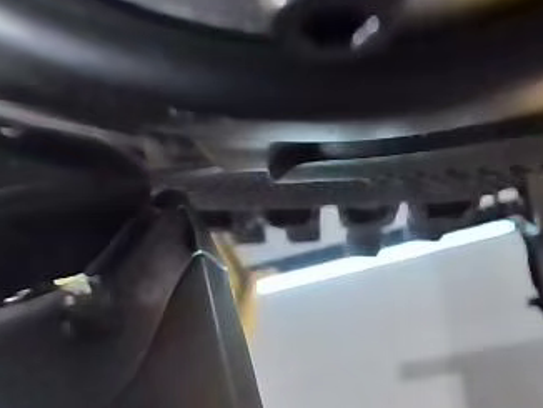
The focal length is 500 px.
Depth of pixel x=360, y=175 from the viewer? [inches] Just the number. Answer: 3.1
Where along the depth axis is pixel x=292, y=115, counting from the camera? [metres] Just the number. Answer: 0.062
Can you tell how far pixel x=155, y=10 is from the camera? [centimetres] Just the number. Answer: 5.9
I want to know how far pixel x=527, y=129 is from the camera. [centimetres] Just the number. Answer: 6.8
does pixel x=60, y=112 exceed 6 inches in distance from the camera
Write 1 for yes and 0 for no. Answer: 0
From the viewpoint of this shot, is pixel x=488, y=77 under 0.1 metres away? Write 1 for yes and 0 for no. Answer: 1
